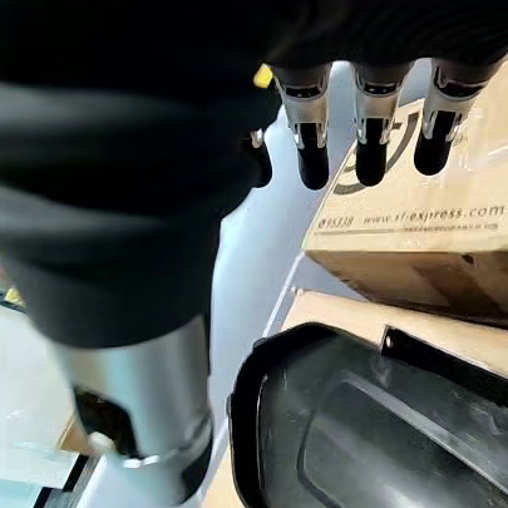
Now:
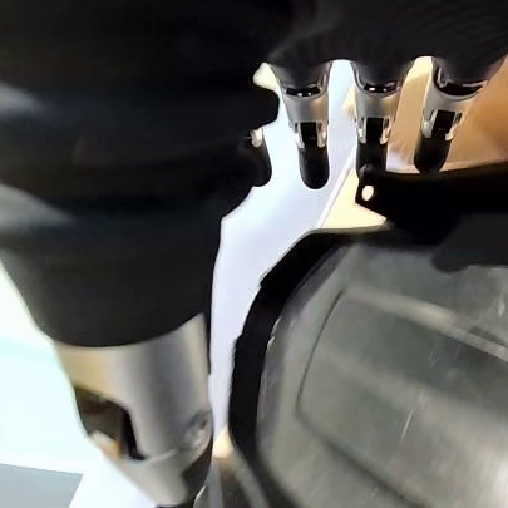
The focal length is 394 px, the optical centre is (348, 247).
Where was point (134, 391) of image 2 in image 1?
on the gripper
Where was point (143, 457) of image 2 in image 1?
on the gripper
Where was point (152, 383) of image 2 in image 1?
on the gripper
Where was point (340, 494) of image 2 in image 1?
out of view
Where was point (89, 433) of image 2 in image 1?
on the gripper
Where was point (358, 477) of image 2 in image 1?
out of view
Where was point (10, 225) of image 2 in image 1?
on the gripper
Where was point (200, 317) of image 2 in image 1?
on the gripper
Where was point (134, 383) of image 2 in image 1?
on the gripper
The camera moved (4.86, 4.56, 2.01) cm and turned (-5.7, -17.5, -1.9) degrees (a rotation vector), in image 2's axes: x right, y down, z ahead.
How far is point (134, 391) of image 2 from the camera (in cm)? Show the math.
In image 1: it moves with the camera, so can't triangulate
Estimated depth: about 6.4 cm
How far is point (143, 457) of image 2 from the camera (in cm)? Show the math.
In image 1: it moves with the camera, so can't triangulate
Estimated depth: about 7.2 cm
